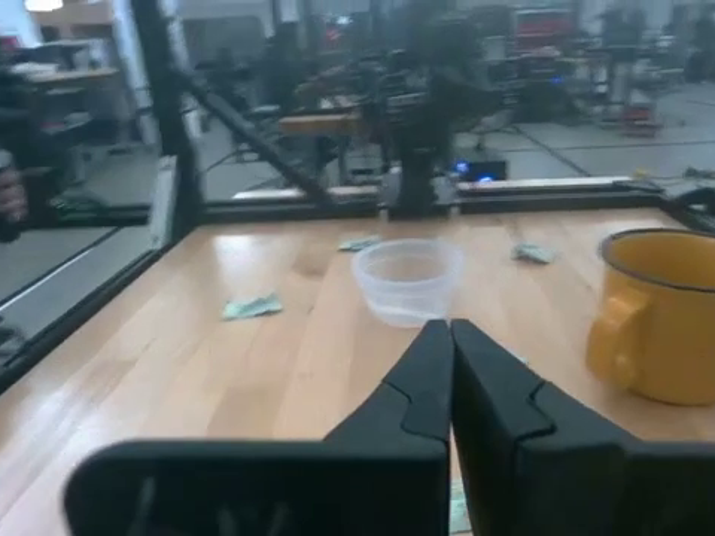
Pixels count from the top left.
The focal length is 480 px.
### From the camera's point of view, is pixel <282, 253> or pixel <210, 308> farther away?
pixel <282, 253>

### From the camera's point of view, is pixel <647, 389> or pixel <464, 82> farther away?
pixel <464, 82>

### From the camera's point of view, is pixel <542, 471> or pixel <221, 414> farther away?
pixel <221, 414>

